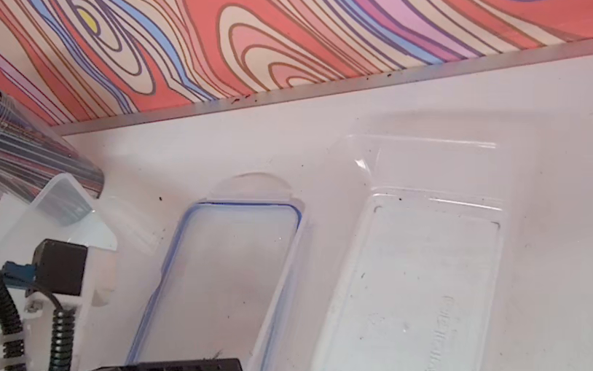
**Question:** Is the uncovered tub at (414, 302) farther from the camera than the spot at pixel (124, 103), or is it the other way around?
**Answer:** spot at pixel (124, 103)

